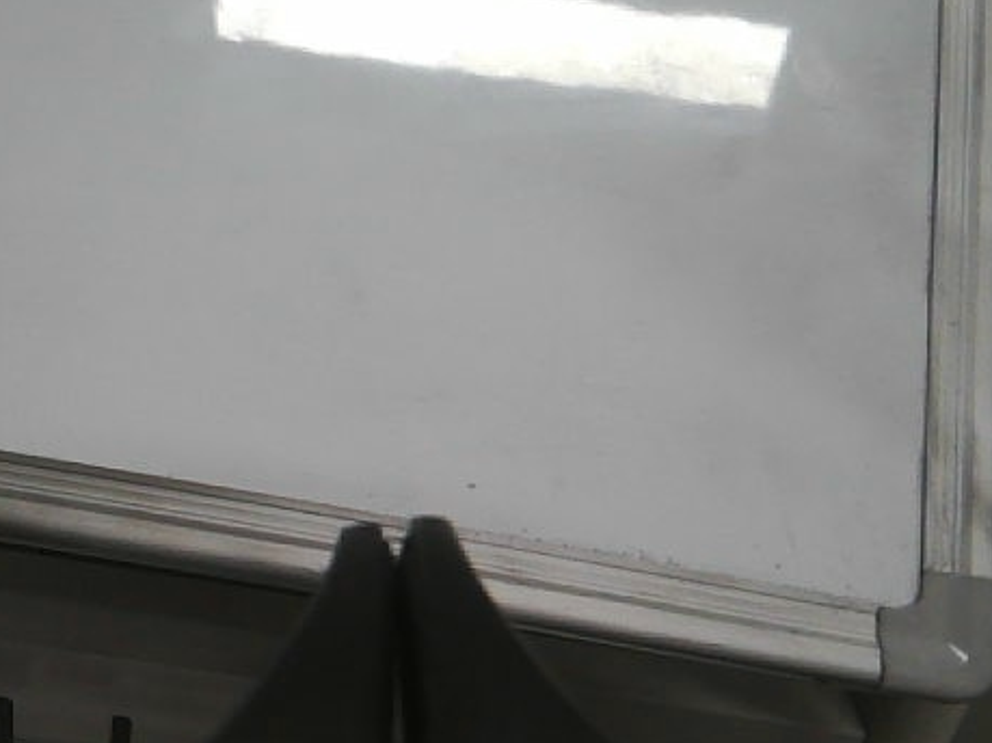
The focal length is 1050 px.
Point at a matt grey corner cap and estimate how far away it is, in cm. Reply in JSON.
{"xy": [939, 640], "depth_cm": 26.6}
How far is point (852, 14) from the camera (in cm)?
30.9
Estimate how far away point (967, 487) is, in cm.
27.7
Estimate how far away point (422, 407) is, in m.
0.279
